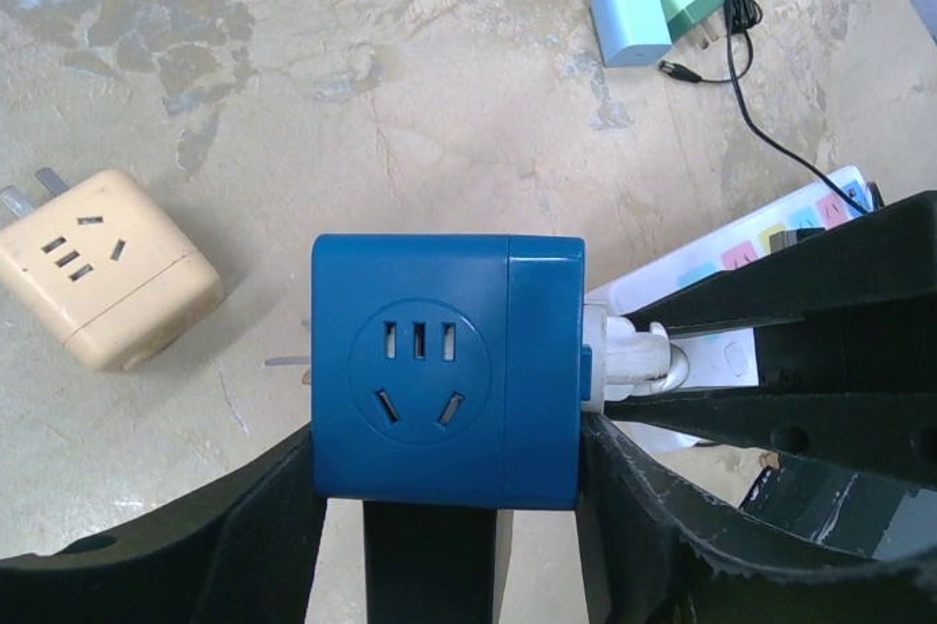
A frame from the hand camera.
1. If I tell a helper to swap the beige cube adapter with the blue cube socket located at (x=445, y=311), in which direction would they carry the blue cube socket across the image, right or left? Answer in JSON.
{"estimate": "left"}
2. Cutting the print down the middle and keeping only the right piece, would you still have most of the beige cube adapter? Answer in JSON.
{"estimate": "no"}
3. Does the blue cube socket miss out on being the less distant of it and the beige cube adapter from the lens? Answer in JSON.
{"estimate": "no"}
